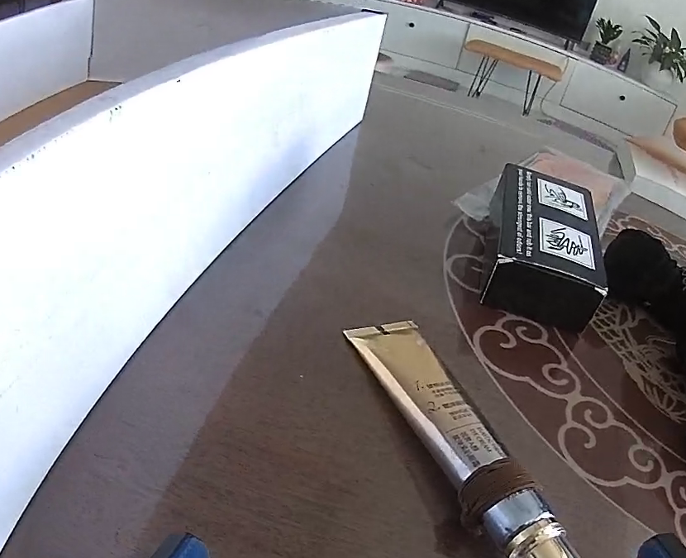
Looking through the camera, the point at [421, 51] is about 271.9 cm away.
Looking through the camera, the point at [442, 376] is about 19.5 cm away.
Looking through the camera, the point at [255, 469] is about 16.3 cm away.
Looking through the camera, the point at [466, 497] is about 14.8 cm away.
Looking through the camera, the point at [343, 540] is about 14.5 cm away.
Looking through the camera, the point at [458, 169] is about 39.1 cm away.
